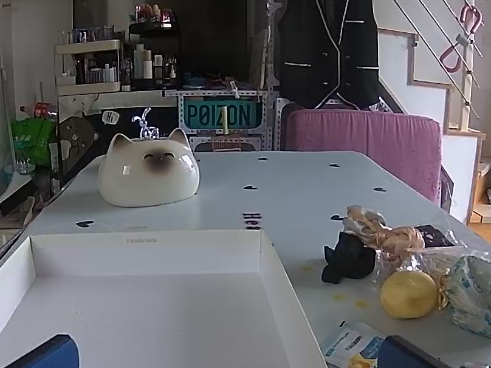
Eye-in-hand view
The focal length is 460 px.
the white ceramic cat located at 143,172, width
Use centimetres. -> I'd put it at 11.0 centimetres.
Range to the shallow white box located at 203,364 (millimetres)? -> The shallow white box located at 203,364 sits about 352 millimetres away.
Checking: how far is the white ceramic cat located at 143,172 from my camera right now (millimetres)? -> The depth is 723 millimetres.
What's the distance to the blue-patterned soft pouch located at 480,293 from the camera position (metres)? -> The blue-patterned soft pouch located at 480,293 sits about 0.372 metres away.
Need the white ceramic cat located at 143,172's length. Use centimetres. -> About 16.9 centimetres, I think.
